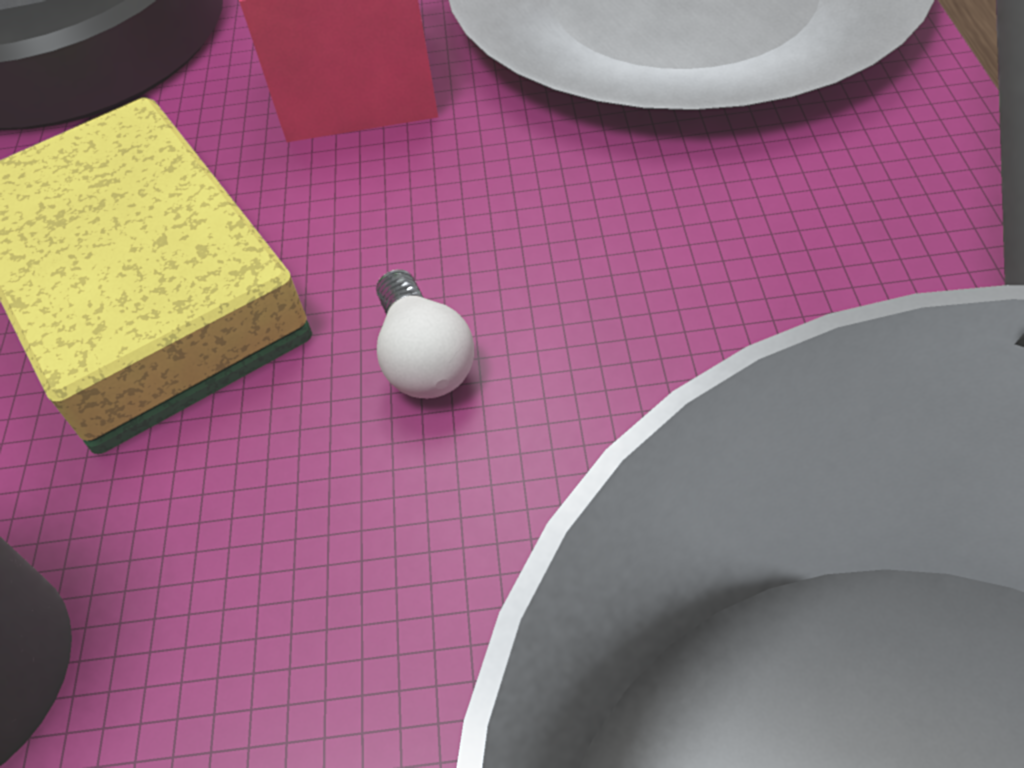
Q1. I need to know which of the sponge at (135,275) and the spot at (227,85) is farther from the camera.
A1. the spot at (227,85)

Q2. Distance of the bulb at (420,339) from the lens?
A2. 25 cm

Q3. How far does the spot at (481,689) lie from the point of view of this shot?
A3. 12 cm

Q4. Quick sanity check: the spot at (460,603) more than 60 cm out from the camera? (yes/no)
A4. no

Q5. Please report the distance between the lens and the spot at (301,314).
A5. 28 cm

